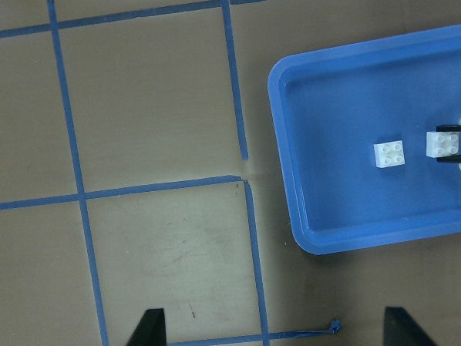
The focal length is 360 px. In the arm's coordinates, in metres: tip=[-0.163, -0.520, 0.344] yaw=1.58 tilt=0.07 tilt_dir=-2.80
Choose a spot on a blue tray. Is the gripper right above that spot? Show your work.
Blue tray: at (341, 100)
Going straight down, the gripper lands at: (265, 211)
Offset right in the picture ≈ 0.107 m
Offset up in the picture ≈ 0.154 m
Picture right, in the arm's axes = (cos(yaw), sin(yaw)) = (cos(1.58), sin(1.58)) = (-0.009, 1.000)
Picture up, in the arm's axes = (-sin(yaw), cos(yaw)) = (-1.000, -0.009)
Move = offset right × picture right + offset up × picture up = 0.107 × (-0.009, 1.000) + 0.154 × (-1.000, -0.009) = (-0.155, 0.106) m
New position = tip + move = (-0.163, -0.520) + (-0.155, 0.106) = (-0.318, -0.414) m
Distance to move = √((-0.155)² + 0.106²) = 0.188 m
Lined up (within 0.02 m)? 0.188 ≥ 0.02, so no
